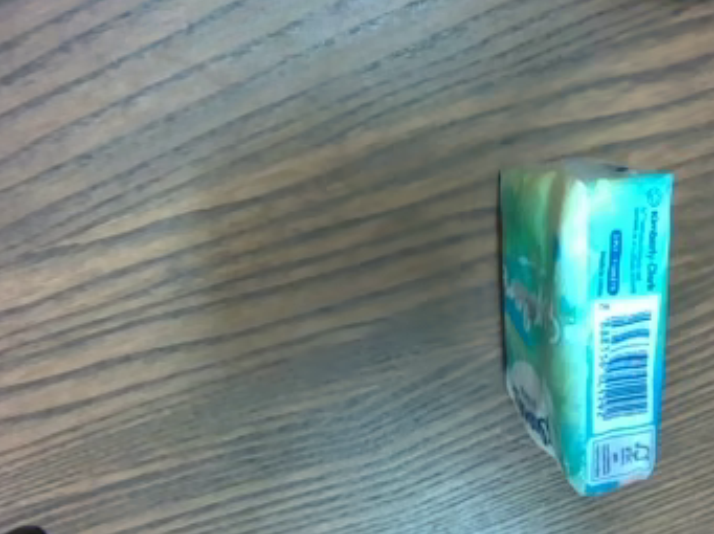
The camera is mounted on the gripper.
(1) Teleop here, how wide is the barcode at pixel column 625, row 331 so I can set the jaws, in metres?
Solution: ~0.013 m
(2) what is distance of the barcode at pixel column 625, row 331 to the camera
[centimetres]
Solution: ~15.3 cm
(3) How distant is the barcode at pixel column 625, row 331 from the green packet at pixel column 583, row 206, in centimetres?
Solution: ~3.0 cm
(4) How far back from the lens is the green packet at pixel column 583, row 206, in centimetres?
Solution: ~14.5 cm
